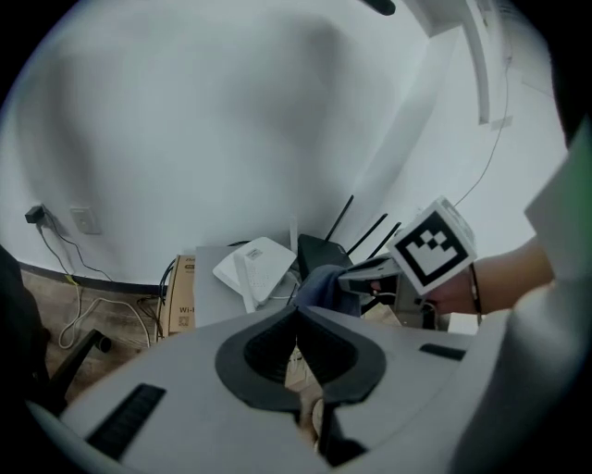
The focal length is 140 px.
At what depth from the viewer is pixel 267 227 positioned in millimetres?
416

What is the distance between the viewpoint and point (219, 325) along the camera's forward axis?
0.069 metres

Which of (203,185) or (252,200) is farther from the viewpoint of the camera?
(252,200)

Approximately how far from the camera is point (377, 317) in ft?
2.941

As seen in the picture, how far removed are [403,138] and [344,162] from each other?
0.219 m

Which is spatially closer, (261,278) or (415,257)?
(415,257)

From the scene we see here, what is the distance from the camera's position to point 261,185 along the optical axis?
329 mm

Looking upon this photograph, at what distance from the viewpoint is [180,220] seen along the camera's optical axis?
29.9cm

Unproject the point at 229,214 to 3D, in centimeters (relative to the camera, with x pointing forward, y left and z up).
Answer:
(34.5, 17.6, 5.9)

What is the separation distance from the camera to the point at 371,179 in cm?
41.2

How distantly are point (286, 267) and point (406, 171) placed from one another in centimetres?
47.4

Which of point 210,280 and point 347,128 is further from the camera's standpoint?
point 347,128

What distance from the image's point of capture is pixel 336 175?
384 millimetres

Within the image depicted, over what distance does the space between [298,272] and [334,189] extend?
270mm

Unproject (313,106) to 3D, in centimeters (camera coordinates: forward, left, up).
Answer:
(24.4, -3.7, 29.0)

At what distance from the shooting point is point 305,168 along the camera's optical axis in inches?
13.37

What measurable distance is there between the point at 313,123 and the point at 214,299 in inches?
16.92

